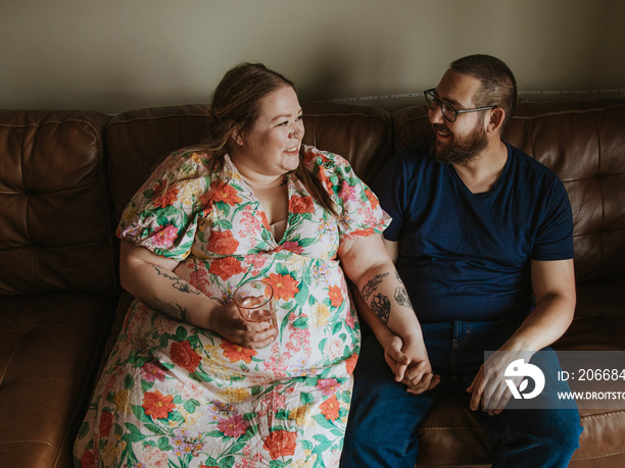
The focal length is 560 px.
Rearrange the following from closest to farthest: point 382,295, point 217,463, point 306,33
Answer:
point 217,463 < point 382,295 < point 306,33

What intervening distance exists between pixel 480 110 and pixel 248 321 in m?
0.91

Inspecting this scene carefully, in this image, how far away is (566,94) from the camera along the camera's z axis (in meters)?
2.30

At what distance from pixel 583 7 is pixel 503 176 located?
37.0 inches

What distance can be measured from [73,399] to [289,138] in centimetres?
99

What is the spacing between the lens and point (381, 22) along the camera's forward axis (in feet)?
7.10

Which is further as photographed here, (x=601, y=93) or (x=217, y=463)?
(x=601, y=93)

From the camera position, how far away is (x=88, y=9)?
2.13 m

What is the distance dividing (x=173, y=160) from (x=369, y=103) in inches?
37.3

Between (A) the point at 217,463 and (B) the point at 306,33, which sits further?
(B) the point at 306,33

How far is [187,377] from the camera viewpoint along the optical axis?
1.51m

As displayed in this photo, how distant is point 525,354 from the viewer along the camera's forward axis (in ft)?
5.11

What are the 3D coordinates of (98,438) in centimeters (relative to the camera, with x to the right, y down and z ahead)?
(-56, 54, 149)

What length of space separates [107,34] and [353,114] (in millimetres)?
1011

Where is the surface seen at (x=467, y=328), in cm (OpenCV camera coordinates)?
(47, 29, 169)

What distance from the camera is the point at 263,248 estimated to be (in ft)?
5.22

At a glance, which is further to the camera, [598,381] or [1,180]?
[1,180]

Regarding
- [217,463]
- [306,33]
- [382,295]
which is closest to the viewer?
[217,463]

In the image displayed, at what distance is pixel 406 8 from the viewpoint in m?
2.14

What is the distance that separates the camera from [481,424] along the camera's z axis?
156 centimetres

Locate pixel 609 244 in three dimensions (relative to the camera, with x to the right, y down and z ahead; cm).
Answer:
(104, 4, 196)

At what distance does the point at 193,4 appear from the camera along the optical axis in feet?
6.98

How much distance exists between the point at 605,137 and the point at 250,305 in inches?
53.5
